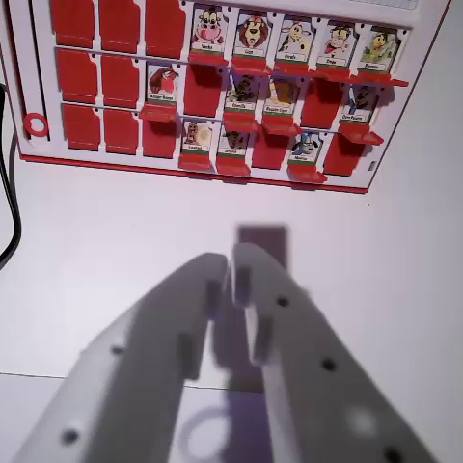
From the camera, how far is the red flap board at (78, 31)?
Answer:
24.5 centimetres.
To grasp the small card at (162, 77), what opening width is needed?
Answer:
2.5 centimetres.
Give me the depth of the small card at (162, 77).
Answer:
26.7 centimetres.
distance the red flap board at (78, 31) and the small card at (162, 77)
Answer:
6.8 centimetres.
